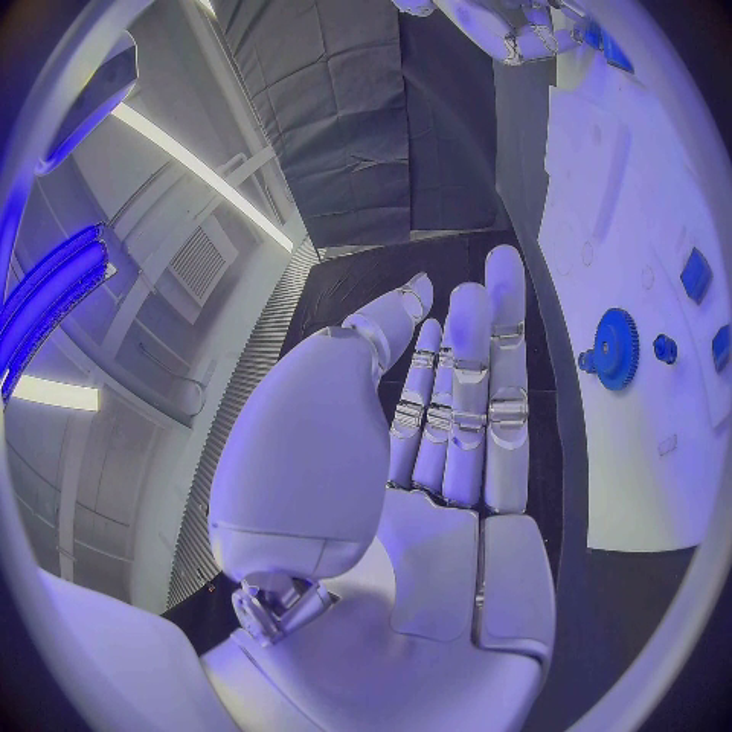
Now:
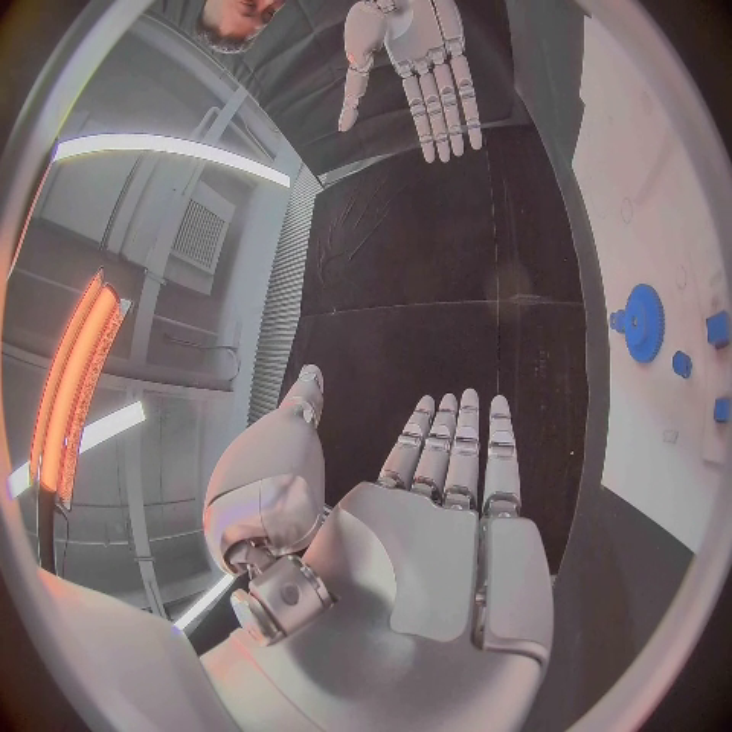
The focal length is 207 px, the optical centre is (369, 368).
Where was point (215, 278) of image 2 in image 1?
[202, 312]
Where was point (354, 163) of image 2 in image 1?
[351, 246]
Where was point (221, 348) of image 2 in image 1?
[191, 381]
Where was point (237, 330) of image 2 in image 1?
[210, 369]
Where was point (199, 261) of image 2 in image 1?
[191, 288]
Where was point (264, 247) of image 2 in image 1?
[254, 300]
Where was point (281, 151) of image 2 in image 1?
[290, 220]
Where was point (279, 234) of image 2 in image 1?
[271, 292]
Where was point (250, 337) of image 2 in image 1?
[221, 381]
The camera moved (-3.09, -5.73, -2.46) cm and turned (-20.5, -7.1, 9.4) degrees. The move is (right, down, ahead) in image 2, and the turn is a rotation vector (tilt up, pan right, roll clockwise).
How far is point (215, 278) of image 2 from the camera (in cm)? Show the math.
Same point in image 1: (202, 312)
Lens distortion: too large to triangulate
Depth ~ 148.5 cm
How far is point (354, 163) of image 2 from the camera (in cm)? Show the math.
Same point in image 1: (351, 246)
Lens distortion: too large to triangulate
Depth ~ 107.0 cm
